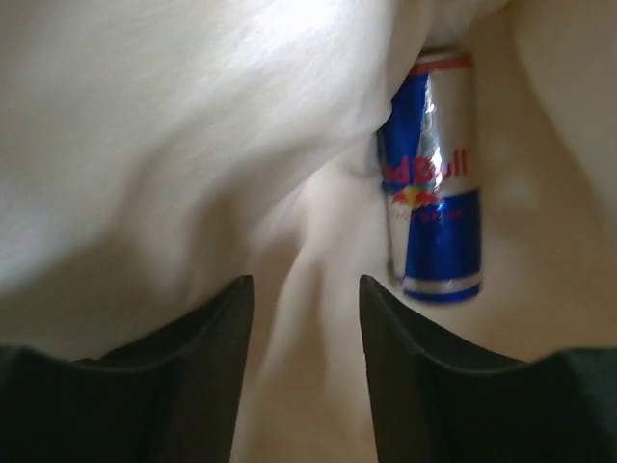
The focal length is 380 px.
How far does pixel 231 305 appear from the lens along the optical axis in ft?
0.36

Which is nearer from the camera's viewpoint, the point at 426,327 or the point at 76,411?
the point at 76,411

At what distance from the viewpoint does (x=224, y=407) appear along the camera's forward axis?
0.323 ft

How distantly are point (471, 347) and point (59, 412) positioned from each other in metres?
0.07

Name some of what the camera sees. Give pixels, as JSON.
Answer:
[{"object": "drink can", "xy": [435, 183]}]

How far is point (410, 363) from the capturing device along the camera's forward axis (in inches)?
2.87

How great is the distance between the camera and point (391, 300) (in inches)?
4.44

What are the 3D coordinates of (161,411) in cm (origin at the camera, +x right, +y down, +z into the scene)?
(-2.3, 2.7, 5.8)

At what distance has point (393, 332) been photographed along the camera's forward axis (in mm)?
89

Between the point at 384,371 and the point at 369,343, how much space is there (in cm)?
2.2

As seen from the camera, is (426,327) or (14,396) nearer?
(14,396)

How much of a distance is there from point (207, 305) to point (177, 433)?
0.05m

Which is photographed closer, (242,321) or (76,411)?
(76,411)

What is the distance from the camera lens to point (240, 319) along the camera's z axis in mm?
119

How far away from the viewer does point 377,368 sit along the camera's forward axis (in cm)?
10.8

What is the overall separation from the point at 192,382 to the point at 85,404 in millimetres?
29

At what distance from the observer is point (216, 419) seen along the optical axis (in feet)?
0.30

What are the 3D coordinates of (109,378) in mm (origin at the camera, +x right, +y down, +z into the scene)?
(-23, 17, 44)
